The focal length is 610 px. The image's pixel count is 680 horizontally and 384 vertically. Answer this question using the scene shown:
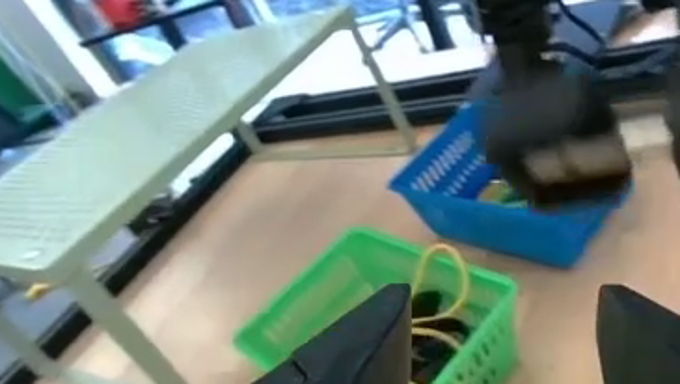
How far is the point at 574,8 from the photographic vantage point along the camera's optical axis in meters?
0.63

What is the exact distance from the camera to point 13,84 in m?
4.50

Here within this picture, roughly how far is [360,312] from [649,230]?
34.9 cm

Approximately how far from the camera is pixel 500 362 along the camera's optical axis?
328 millimetres

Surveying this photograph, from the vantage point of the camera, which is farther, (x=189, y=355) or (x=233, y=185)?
(x=233, y=185)

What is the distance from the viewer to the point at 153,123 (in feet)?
1.64

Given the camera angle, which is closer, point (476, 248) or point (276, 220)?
point (476, 248)

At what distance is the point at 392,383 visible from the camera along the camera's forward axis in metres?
0.08

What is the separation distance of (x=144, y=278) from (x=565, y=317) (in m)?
0.44

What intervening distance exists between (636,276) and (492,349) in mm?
111

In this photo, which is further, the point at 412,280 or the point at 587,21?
the point at 587,21

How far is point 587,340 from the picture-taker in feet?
1.09

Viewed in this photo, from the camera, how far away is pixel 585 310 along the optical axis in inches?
13.75

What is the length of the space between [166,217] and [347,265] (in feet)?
1.10

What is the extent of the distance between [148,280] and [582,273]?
44.0cm

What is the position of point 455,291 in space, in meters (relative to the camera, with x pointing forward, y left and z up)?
(0.358, -0.070, -0.060)

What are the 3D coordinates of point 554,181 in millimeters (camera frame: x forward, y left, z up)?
(195, -72, 4)

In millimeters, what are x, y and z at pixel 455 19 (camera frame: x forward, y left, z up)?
(2229, -435, 643)

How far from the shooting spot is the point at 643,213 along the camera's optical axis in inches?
15.36

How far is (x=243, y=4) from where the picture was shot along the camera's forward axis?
252.9 cm

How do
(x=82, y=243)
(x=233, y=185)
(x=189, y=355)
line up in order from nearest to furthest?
(x=82, y=243) < (x=189, y=355) < (x=233, y=185)

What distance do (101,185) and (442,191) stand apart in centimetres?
24.2

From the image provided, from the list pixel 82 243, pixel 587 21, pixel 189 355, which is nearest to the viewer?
pixel 82 243
